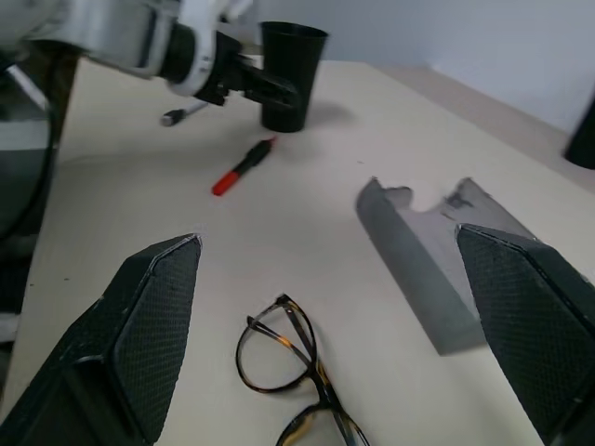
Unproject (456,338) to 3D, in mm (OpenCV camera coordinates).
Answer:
(97, 69, 221)

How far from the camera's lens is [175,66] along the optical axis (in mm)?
297

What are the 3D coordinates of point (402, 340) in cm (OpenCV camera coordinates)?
(6.8, 7.5, 23.5)

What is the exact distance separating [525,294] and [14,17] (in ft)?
0.961

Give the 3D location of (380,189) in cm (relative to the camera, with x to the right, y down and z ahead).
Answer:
(7.0, -2.9, 30.3)

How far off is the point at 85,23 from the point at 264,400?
268 mm

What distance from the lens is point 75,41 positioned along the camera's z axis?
0.813 feet

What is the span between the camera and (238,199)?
13.30 inches

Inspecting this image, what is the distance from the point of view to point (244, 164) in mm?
371

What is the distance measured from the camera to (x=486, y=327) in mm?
87

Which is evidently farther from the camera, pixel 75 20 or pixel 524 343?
pixel 75 20

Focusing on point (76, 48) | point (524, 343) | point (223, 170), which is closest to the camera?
point (524, 343)

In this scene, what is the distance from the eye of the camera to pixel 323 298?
25.4 cm

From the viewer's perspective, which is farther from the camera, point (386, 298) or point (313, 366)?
point (386, 298)

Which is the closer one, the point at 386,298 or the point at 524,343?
the point at 524,343

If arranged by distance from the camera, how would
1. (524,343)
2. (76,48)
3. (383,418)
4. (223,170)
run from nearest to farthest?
(524,343) < (383,418) < (76,48) < (223,170)

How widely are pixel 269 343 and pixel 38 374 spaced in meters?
0.173

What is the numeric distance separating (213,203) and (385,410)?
21.4cm

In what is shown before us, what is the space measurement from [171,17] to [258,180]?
15.7 cm

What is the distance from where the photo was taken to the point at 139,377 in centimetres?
6.4

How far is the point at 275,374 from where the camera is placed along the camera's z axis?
0.203 metres

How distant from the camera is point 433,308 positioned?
0.235m

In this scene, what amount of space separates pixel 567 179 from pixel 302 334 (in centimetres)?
46.5
